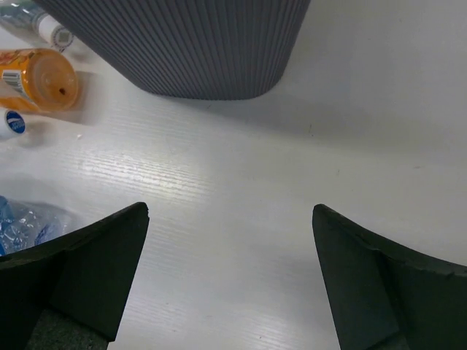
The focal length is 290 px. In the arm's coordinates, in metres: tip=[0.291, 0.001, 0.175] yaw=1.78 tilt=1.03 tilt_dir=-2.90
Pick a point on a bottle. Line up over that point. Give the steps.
Bottle: pixel (38, 78)
Spot straight below the gripper: (242, 213)
Gap right in the image ≈ -0.199 m
Gap up in the image ≈ 0.129 m
Image right, in the arm's axes = (cos(yaw), sin(yaw)) = (cos(1.78), sin(1.78)) = (-0.208, 0.978)
Image up, in the arm's axes = (-sin(yaw), cos(yaw)) = (-0.978, -0.208)
Move = gap right · image right + gap up · image up = -0.199 · (-0.208, 0.978) + 0.129 · (-0.978, -0.208) = (-0.085, -0.221) m
Target = tip + move = (0.291, 0.001) + (-0.085, -0.221) = (0.206, -0.220) m
Distance to move = √((-0.085)² + (-0.221)²) = 0.237 m
Already lined up (within 0.02 m)? 0.237 ≥ 0.02, so no
